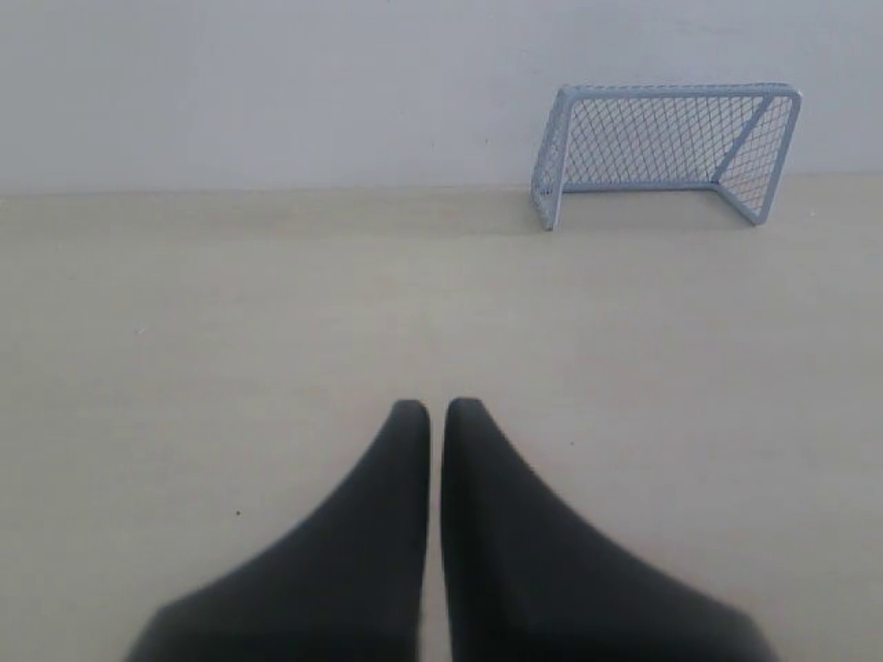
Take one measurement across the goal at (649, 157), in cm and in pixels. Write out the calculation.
Actual size ≈ 20.9 cm
Edges: (538, 158), (785, 156)
Size in pixels = √((785 - 538)² + (158 - 156)²) = 247 px
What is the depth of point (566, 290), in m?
0.526
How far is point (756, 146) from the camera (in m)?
0.639
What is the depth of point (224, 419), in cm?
39.7
